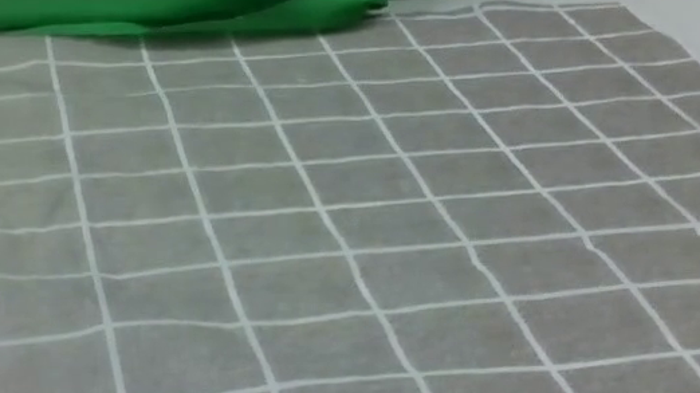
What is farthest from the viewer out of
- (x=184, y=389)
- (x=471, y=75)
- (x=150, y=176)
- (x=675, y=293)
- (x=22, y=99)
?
(x=471, y=75)

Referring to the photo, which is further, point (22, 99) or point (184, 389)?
point (22, 99)

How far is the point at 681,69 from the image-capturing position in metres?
0.597

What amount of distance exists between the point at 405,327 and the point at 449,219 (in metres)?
0.076

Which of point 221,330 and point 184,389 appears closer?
point 184,389

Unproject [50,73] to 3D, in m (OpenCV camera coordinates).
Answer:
(-0.138, -0.057, 0.556)

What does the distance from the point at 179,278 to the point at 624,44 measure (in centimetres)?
30.1

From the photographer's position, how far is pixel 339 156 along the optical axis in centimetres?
50.2

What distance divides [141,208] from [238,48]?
6.29 inches

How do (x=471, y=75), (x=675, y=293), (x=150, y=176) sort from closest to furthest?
1. (x=675, y=293)
2. (x=150, y=176)
3. (x=471, y=75)

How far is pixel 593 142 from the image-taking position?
524 mm

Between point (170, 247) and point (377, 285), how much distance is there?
0.249 feet

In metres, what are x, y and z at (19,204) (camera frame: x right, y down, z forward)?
(-0.124, 0.003, 0.451)

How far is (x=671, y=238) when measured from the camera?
18.03 inches

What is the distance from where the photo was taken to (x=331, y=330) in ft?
1.287

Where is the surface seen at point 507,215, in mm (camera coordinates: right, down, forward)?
(59, 7, 466)

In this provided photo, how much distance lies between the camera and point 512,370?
380 millimetres

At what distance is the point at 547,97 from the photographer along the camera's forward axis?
1.841 ft

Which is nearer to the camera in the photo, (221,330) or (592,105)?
(221,330)

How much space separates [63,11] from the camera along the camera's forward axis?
1.960 ft

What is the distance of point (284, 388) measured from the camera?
365mm

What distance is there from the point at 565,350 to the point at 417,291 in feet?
0.179

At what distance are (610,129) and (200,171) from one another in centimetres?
18.0
